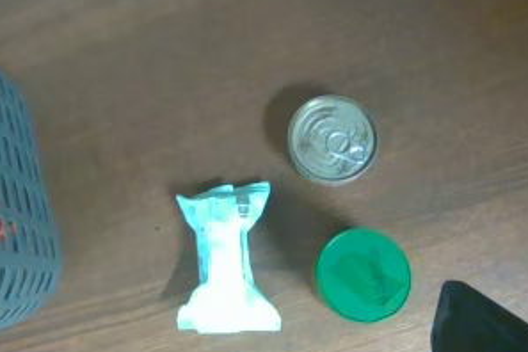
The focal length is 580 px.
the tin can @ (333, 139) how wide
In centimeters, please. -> About 7.3 cm, judging by the image.
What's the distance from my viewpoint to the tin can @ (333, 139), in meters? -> The camera is 0.492 m from the tin can @ (333, 139).
